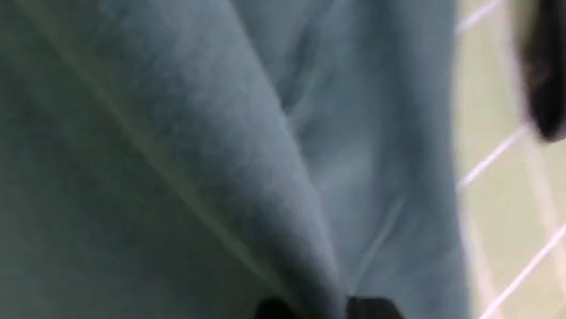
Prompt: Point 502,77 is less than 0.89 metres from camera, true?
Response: Yes

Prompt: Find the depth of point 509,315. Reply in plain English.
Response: It's 0.37 metres away.

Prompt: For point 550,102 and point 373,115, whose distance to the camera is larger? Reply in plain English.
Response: Point 550,102 is deeper.

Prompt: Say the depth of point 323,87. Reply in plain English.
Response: Estimated at 0.29 metres.

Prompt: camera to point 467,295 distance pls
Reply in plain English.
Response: Roughly 0.35 metres from the viewpoint.

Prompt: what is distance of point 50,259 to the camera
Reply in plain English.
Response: Somewhere near 0.23 metres.

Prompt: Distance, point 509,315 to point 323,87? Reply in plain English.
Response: approx 0.14 metres

